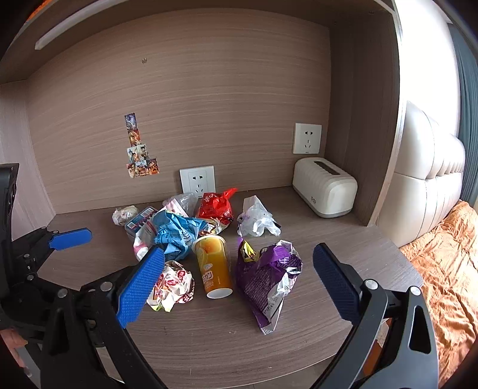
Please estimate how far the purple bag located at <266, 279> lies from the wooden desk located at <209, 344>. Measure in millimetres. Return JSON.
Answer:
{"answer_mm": 116}
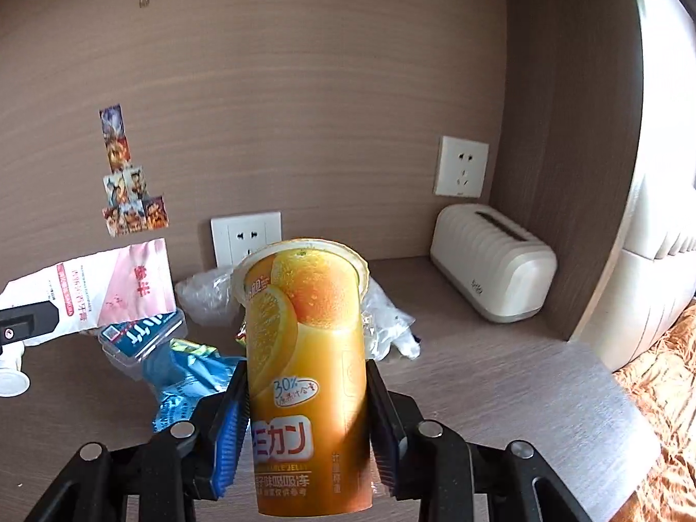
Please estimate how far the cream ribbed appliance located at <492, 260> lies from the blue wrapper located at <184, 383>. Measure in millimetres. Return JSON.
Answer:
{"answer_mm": 329}
